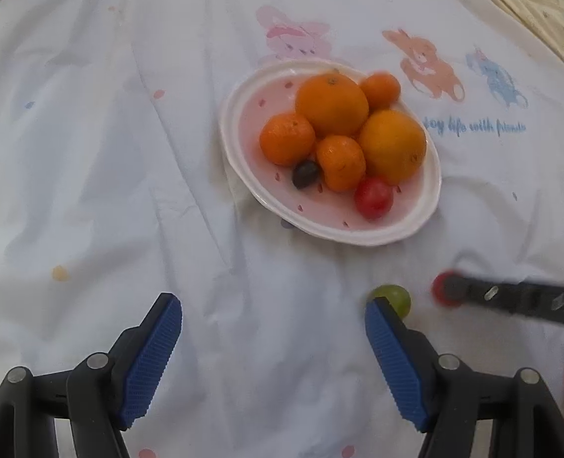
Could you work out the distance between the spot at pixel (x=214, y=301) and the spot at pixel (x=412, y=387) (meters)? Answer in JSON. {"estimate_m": 0.138}
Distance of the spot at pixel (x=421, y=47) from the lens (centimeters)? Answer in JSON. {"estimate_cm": 34.6}
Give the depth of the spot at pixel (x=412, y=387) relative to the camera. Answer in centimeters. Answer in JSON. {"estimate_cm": 6.9}
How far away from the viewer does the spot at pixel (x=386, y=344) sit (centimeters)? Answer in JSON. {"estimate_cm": 9.3}
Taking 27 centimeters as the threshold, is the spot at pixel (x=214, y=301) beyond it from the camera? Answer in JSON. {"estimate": false}
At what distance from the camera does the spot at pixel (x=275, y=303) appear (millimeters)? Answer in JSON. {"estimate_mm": 197}
